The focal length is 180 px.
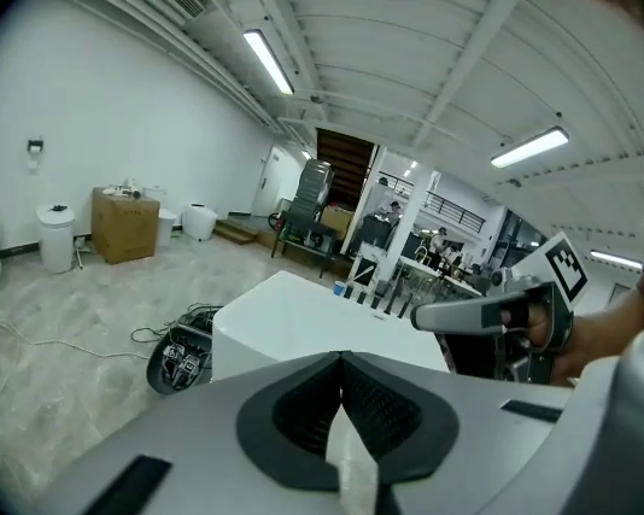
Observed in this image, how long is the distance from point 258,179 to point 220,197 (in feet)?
4.505

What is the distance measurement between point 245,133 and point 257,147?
0.589m

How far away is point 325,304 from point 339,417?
0.649 meters

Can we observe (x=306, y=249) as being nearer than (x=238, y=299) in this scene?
No

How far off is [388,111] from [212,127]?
2926 mm

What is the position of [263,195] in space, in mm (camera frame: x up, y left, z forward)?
(1758, 1682, 5016)

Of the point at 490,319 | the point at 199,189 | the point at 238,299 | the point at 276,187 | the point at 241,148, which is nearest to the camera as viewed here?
the point at 490,319

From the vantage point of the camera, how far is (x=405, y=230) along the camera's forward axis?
10.023ft

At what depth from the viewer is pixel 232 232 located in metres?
3.474

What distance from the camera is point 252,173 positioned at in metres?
4.199

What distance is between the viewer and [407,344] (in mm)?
962

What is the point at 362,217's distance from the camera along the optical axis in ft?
12.732

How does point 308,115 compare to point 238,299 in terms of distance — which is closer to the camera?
point 238,299

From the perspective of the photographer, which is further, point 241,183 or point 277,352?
point 241,183

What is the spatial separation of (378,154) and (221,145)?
3008mm

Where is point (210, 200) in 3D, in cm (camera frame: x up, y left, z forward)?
(112.1, 221.3, 327.9)

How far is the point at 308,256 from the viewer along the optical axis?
11.724 ft

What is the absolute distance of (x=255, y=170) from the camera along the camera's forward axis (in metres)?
4.231

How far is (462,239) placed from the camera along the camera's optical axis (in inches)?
306.95

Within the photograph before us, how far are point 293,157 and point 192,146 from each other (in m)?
3.426

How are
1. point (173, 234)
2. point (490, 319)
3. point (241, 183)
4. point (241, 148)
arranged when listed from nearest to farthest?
point (490, 319)
point (173, 234)
point (241, 148)
point (241, 183)

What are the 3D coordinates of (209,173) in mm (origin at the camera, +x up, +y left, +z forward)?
(1562, 2103, 2972)

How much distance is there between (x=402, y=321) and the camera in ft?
3.761
